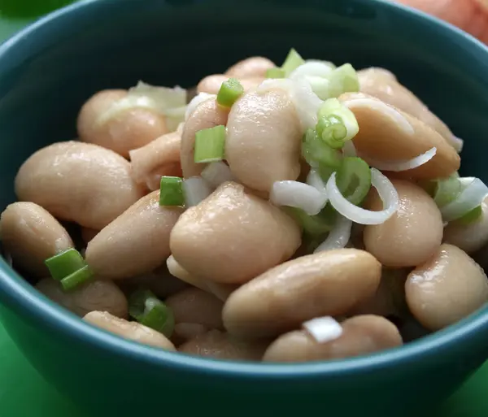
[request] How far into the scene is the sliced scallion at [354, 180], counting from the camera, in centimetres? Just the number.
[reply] 16.3
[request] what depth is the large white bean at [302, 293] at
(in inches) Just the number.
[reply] 5.7
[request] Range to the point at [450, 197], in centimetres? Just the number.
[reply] 17.1
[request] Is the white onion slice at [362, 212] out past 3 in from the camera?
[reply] Yes.
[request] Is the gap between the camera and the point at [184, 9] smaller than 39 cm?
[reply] Yes.
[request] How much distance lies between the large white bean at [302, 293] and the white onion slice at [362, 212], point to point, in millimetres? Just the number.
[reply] 20
